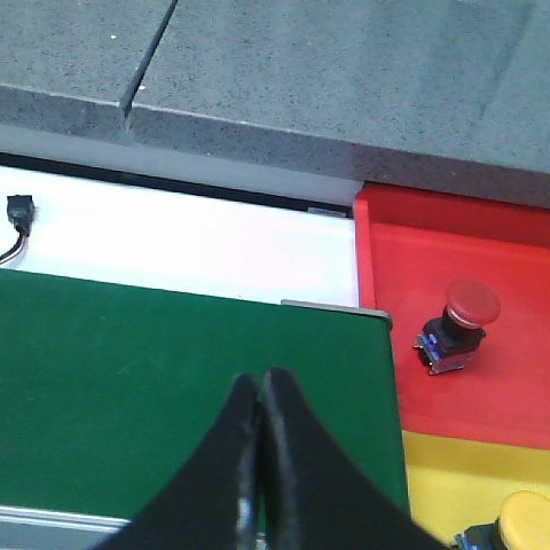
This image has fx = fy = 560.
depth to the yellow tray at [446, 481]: 387mm
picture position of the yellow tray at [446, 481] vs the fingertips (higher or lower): Lower
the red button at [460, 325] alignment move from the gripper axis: Right by 138mm and down by 113mm
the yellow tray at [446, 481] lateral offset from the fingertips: Right by 123mm
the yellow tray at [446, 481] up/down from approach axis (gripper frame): Down by 205mm
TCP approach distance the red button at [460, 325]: 265mm
